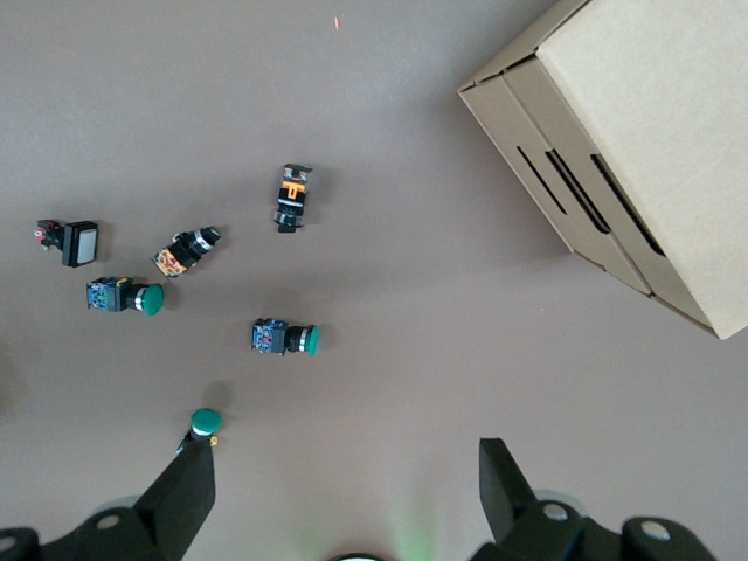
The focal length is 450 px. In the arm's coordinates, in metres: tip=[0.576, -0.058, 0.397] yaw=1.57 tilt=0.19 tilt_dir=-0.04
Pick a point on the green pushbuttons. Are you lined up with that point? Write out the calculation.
Green pushbuttons: at (285, 339)
Where the gripper would land: (366, 233)
Offset right in the image: about -0.101 m
Offset up in the image: about -0.128 m
Image right, in the arm's axes = (cos(yaw), sin(yaw)) = (cos(1.57), sin(1.57)) = (0.001, 1.000)
Image up, in the arm's axes = (-sin(yaw), cos(yaw)) = (-1.000, 0.001)
Move = offset right * image right + offset up * image up = -0.101 * (0.001, 1.000) + (-0.128) * (-1.000, 0.001) = (0.128, -0.101) m
New position = tip + move = (0.576, -0.058) + (0.128, -0.101) = (0.704, -0.159) m
Length of the move = sqrt(0.128^2 + (-0.101)^2) = 0.163 m
Lined up (within 0.02 m)? 0.163 >= 0.02, so no
